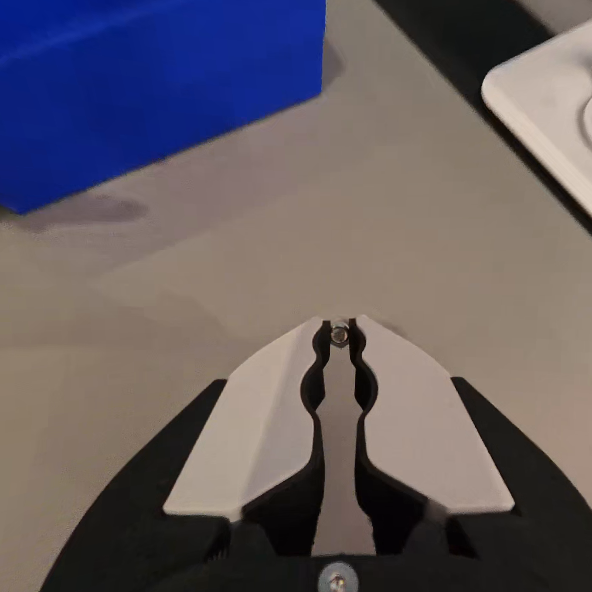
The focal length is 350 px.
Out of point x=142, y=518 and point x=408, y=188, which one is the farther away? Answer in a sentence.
In terms of distance to the camera, between point x=142, y=518 and point x=408, y=188 the larger belongs to point x=408, y=188.

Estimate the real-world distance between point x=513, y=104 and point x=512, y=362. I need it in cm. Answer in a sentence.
The distance of point x=513, y=104 from point x=512, y=362 is about 22.4 centimeters.

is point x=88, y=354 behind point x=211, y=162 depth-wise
no

